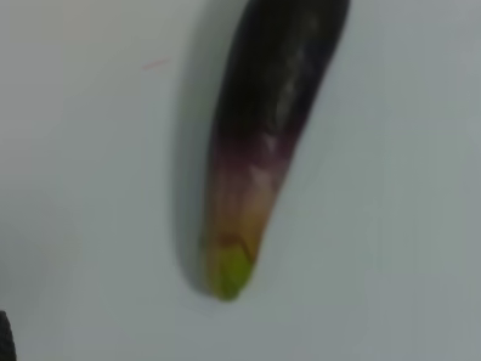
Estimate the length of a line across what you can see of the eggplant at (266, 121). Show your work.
Actual span ≈ 3.6 cm
Edges: (217, 103), (299, 134)
Apparent span = sqrt((299 - 217)^2 + (134 - 103)^2) = 88 px
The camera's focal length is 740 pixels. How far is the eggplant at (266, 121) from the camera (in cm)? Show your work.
Distance from the camera = focal length * actual span / apparent span = 740 * 3.6 / 88 = 30.3 cm
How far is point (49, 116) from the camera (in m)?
0.33
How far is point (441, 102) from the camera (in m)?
0.34
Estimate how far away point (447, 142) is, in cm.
33.7
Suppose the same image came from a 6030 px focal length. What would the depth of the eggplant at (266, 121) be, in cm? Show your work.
Distance from the camera = focal length * actual span / apparent span = 6030 * 3.6 / 88 = 246.7 cm
